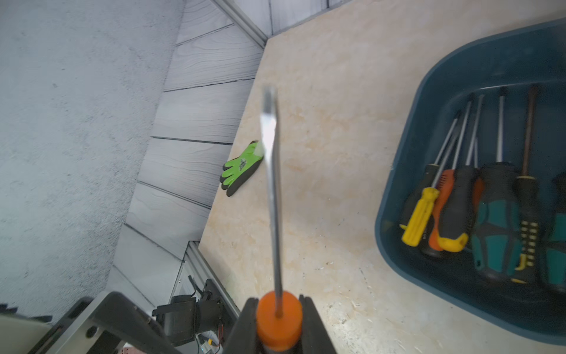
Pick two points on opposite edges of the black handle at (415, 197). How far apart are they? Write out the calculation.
True span ≈ 8.4 cm
Edge pixels: (399, 225), (435, 164)
Span in pixels = √((435 − 399)² + (225 − 164)²) = 71 px
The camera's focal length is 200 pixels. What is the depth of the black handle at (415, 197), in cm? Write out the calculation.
Depth = focal length × true span ÷ span in pixels = 200 × 8.4 ÷ 71 = 23.7 cm
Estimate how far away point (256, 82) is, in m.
0.644
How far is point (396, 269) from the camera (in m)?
0.211
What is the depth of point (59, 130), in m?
0.475
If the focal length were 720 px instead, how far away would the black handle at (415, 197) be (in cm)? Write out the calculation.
Depth = focal length × true span ÷ span in pixels = 720 × 8.4 ÷ 71 = 85.2 cm
